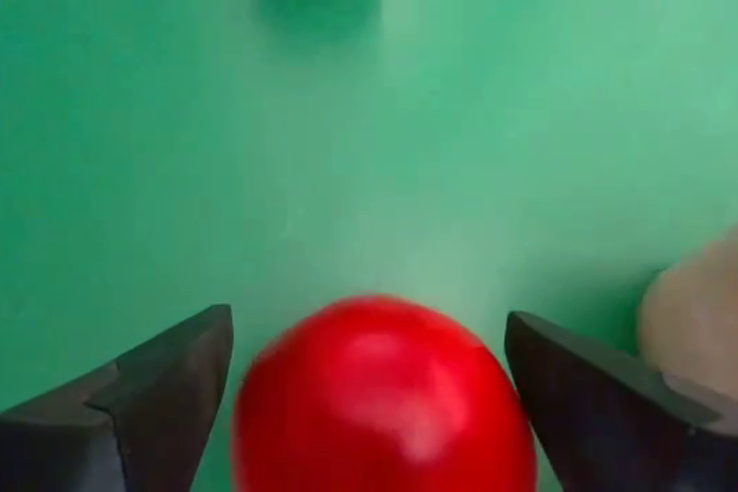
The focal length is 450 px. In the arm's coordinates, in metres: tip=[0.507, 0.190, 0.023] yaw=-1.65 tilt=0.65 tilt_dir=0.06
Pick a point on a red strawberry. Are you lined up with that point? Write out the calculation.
Red strawberry: at (381, 397)
Where the gripper would land, going straight down: (375, 324)
Error right in the image ~ 0.001 m
Error up in the image ~ -0.016 m
Image right, in the arm's axes = (cos(yaw), sin(yaw)) = (cos(-1.65), sin(-1.65)) = (-0.079, -0.997)
Image up, in the arm's axes = (-sin(yaw), cos(yaw)) = (0.997, -0.079)
Move = error right * image right + error up * image up = 0.001 * (-0.079, -0.997) + (-0.016) * (0.997, -0.079) = (-0.016, 0.000) m
Target = tip + move = (0.507, 0.190) + (-0.016, 0.000) = (0.491, 0.190) m
Length of the move = sqrt((-0.016)**2 + 0.000**2) = 0.016 m
Lined up (within 0.02 m)? 0.016 < 0.02, so yes
